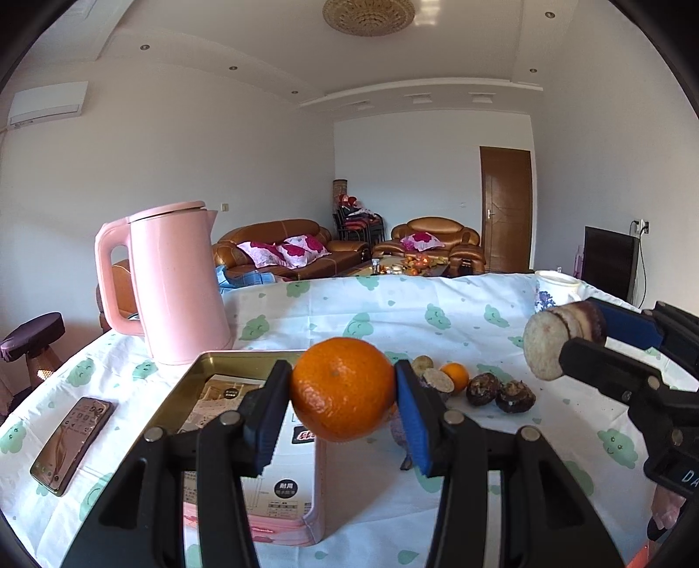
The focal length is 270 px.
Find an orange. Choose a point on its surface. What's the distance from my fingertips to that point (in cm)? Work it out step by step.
Where the fingertips would meet: pixel (341, 368), depth ≈ 13.1 cm
Orange: pixel (343, 383), depth ≈ 9.8 cm
Ahead = object depth − fingertip depth = 9.8 − 13.1 = -3.3 cm
Right of the fingertips ≈ 0.1 cm
Down from the fingertips ≈ -0.3 cm
Total distance = √(ahead² + right² + down²) = √((-3.3)² + 0.1² + (-0.3)²) = 3.3 cm
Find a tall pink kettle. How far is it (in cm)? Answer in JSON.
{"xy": [180, 320], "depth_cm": 30.9}
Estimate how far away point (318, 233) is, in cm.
373.1
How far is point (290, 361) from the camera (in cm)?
28.6
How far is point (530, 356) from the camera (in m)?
0.111
